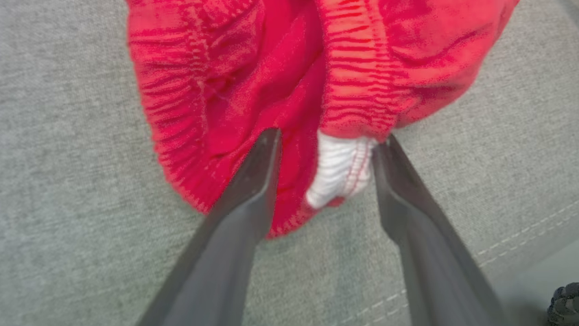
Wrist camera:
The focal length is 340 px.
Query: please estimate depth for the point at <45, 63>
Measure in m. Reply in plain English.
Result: I'd estimate 0.108 m.
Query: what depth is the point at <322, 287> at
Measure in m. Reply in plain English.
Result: I'd say 0.117 m.
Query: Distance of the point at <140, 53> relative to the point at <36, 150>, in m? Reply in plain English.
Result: Approximately 0.048 m.
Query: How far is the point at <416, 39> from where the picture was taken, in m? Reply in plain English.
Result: That's 0.083 m.
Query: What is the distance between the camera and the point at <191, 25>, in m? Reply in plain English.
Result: Roughly 0.085 m.
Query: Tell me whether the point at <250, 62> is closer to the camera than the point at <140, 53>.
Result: no
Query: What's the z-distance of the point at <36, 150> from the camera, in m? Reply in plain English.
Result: I'd estimate 0.103 m.
